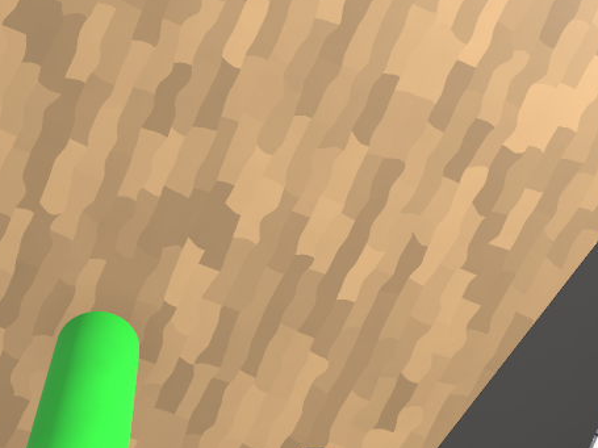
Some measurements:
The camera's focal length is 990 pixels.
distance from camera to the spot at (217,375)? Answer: The distance between the lens and the spot at (217,375) is 112.2 centimetres.
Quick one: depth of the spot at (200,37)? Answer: The spot at (200,37) appears at a camera distance of 99.0 centimetres.
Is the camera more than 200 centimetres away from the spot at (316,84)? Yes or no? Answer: no
